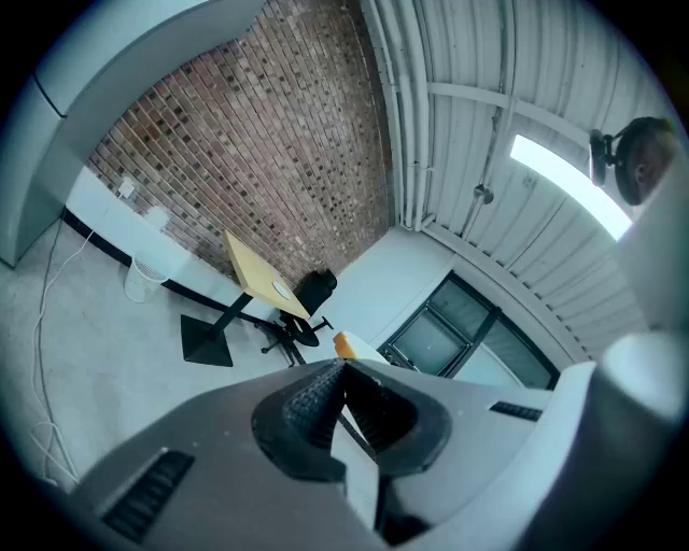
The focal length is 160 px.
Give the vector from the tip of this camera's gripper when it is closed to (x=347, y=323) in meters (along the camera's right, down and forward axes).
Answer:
(0.017, 0.605, 2.103)

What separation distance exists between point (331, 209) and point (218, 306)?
1575 millimetres

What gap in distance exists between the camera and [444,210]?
2.17 metres

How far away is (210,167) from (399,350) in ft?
9.49

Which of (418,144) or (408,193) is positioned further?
(408,193)

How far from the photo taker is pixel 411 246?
8.286 ft

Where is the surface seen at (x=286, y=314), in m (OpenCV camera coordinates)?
(-0.664, 0.437, 1.759)

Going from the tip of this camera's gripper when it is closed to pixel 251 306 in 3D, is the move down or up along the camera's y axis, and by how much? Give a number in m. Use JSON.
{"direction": "down", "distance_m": 0.296}

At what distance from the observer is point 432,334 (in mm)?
2194

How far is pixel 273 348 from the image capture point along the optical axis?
1870 millimetres

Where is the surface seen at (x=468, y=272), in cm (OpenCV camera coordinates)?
(194.6, -5.7, 220.3)

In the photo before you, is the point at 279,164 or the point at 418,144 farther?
the point at 418,144

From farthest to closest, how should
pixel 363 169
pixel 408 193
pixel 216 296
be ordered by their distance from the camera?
pixel 408 193, pixel 363 169, pixel 216 296

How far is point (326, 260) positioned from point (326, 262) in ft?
0.05

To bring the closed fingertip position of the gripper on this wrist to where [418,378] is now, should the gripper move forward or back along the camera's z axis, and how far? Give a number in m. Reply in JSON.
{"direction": "back", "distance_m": 0.038}

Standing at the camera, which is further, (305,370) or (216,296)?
(216,296)

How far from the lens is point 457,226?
2182 mm

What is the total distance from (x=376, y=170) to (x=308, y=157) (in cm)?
92.3

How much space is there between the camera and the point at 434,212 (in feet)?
7.73

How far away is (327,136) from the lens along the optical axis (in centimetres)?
115.2

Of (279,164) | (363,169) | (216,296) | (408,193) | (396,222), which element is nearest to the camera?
(279,164)

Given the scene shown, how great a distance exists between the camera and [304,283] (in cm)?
217.7

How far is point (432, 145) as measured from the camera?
152.5 cm

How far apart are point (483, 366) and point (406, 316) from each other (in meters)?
1.43

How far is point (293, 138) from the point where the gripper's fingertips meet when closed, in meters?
1.50

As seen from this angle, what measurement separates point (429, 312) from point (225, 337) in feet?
8.69

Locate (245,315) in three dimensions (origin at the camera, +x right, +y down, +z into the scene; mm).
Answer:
(-1191, 475, 1744)
